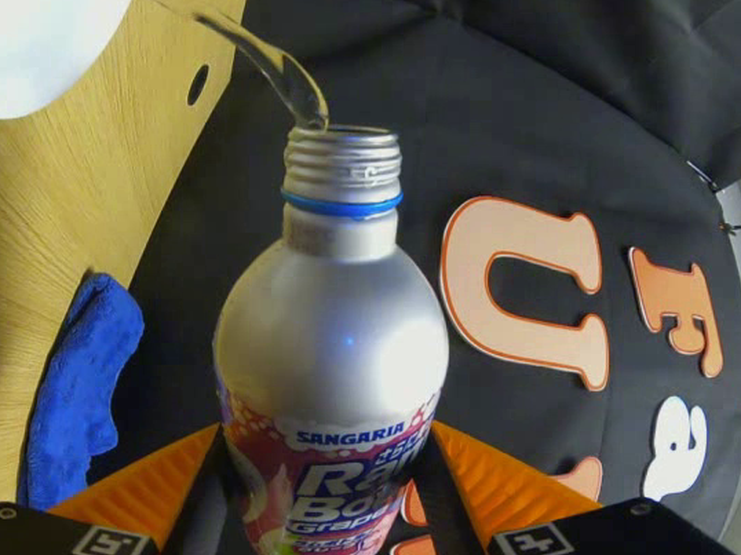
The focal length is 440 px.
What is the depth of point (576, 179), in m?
0.660
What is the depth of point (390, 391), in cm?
8.8
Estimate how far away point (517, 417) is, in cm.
41.9
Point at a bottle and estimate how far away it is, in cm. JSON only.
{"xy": [331, 347], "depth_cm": 8.7}
